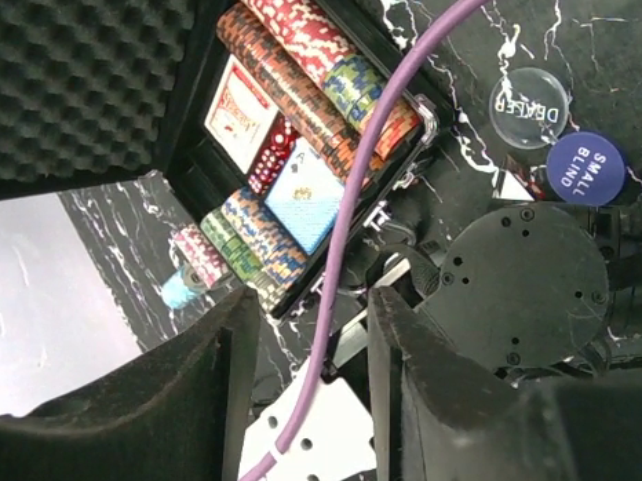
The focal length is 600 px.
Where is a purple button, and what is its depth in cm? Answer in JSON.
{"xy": [584, 164], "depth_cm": 35.7}
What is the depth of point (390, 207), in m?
0.478
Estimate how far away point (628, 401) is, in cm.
3.4
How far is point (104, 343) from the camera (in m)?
0.948
